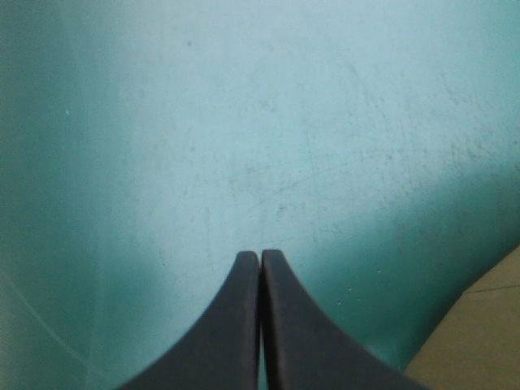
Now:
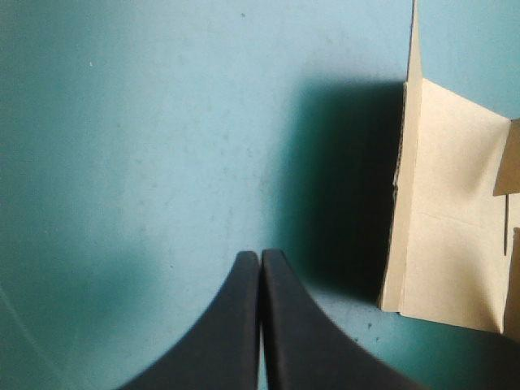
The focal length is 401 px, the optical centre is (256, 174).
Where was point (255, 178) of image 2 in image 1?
[223, 178]
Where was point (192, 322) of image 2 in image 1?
[188, 307]
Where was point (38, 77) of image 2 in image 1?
[26, 130]
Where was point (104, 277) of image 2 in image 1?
[108, 281]
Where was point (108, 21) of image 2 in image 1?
[74, 71]
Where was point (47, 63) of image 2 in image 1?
[31, 117]
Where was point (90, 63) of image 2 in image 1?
[66, 109]
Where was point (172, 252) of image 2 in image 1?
[161, 252]
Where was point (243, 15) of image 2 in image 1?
[190, 39]
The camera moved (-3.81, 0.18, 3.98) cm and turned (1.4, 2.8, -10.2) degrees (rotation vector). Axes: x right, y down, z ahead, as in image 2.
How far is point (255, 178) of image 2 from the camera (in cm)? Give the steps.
Same point in image 1: (223, 178)
Lens distortion: small
Corrected for the turn = (223, 178) rotated by (-1.4, -2.8, 10.2) degrees = (202, 180)
Parallax in x = 202 − 255 = -53 px
Pixels from centre = 202 − 256 = -54 px
Depth = (focal length × move right − pixels from centre × move ahead) / parallax = (401 × (-3.81) − (-54) × 3.98) / (-53) = (-1527.81 − (-214.92)) / (-53) = -1312.89 / (-53) = 24.8 cm
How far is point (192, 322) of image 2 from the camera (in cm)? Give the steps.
Same point in image 1: (188, 307)
Lens distortion: small
Corrected for the turn = (188, 307) rotated by (-1.4, -2.8, 10.2) degrees = (143, 303)
Parallax in x = 143 − 192 = -49 px
Pixels from centre = 143 − 256 = -113 px
Depth = (focal length × move right − pixels from centre × move ahead) / parallax = (401 × (-3.81) − (-113) × 3.98) / (-49) = (-1527.81 − (-449.74)) / (-49) = -1078.07 / (-49) = 22.0 cm
